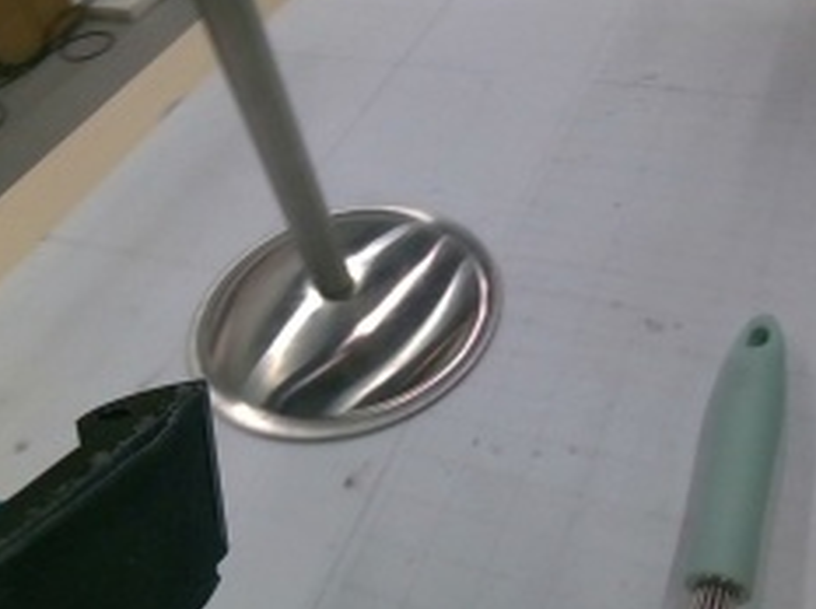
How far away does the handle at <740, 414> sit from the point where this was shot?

The camera is separated from the handle at <740, 414> by 27.8 cm.

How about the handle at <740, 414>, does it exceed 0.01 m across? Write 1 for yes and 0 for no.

1

